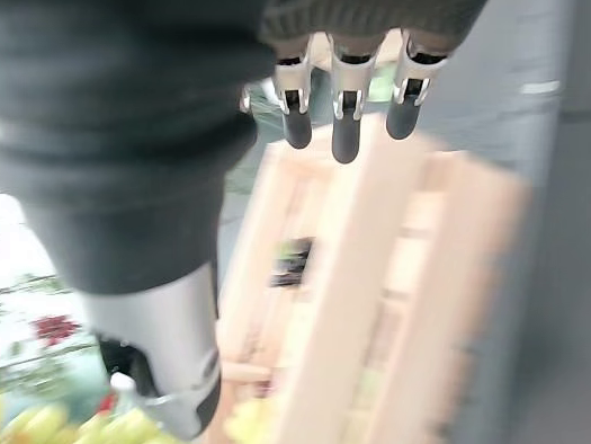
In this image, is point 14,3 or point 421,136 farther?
point 421,136

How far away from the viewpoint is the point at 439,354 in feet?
0.898

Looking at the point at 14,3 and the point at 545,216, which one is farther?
the point at 545,216

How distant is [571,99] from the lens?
0.274m

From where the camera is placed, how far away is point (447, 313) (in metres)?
0.269

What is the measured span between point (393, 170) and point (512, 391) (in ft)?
0.579

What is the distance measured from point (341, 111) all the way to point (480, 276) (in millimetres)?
190

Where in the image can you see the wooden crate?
(374,307)

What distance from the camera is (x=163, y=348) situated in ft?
0.221

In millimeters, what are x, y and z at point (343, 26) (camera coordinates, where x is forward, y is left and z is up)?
(76, -10, 41)

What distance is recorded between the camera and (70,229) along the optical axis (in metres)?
0.055

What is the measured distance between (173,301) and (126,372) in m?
0.019

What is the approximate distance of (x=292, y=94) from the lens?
0.153 meters

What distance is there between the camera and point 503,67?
333 mm

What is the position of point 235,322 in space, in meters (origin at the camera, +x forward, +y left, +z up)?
(0.610, 0.102, -0.172)

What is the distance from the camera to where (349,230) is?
0.791ft

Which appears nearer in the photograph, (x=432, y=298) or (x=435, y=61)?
(x=435, y=61)

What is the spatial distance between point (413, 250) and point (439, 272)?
1.11 inches
